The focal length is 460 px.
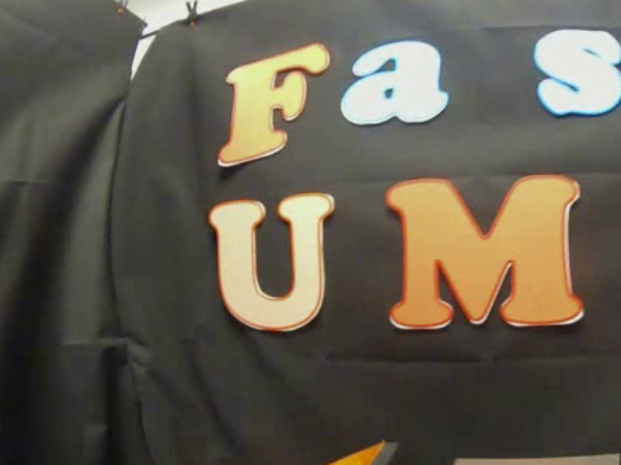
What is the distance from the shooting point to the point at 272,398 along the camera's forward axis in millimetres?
973

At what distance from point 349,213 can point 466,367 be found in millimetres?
417

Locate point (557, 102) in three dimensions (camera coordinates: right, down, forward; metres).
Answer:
(0.481, -0.322, 0.815)

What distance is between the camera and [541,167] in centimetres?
79.1

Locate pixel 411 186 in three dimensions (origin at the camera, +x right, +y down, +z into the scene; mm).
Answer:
(195, -103, 885)

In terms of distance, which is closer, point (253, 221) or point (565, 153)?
point (565, 153)

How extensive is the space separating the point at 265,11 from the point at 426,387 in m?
1.253

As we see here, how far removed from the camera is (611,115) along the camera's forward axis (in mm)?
756

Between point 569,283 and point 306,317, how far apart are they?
20.95 inches

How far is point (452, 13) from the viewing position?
0.993m

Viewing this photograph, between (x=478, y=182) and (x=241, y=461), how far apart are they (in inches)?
35.99

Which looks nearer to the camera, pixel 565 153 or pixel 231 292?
pixel 565 153

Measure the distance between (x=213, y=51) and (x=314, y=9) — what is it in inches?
12.95

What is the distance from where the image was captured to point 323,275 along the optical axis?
0.939 meters

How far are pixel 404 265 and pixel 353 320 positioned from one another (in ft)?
0.530

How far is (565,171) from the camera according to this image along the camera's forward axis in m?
0.770

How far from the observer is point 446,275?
82.6 centimetres

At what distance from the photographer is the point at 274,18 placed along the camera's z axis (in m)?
1.240

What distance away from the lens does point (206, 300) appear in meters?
1.090

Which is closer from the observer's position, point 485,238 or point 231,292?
point 485,238

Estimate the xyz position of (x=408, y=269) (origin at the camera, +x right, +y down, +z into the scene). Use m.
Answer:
(0.185, 0.081, 0.857)
